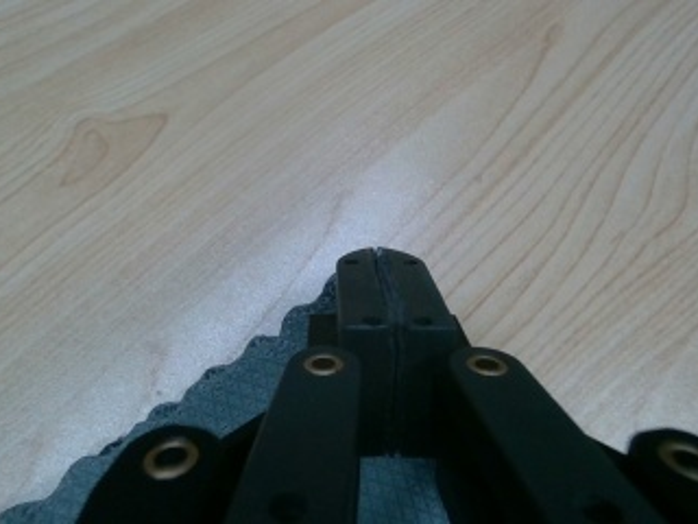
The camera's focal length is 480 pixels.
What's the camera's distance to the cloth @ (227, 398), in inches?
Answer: approx. 3.5 in
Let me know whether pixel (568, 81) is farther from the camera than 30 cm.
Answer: no
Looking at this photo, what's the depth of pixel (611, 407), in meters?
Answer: approx. 0.118 m
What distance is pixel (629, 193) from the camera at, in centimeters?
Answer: approx. 14.8 cm
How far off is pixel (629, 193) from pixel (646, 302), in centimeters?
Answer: approx. 3.6 cm
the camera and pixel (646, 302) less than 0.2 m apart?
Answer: yes
